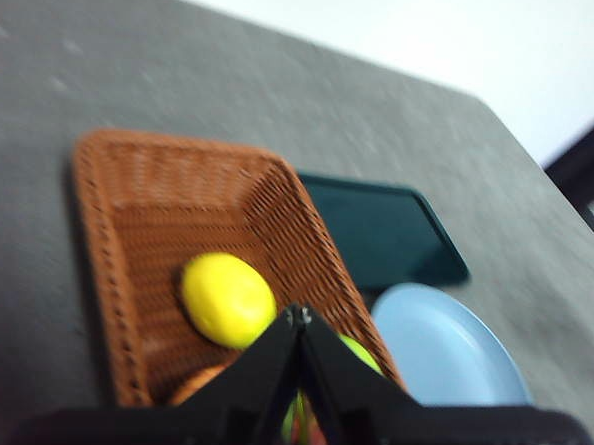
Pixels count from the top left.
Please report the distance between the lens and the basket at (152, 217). Approximately 38.4 centimetres
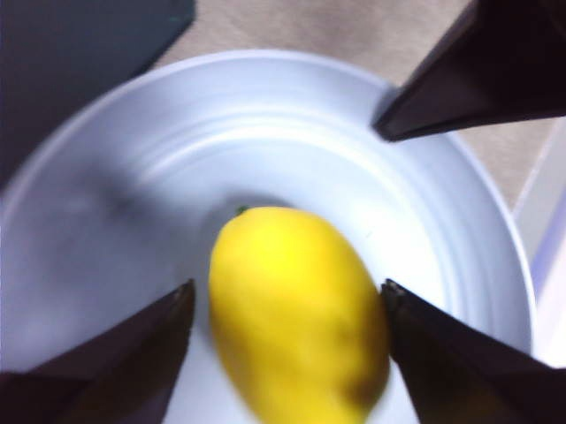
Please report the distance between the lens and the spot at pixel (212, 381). Approximately 10.4 centimetres
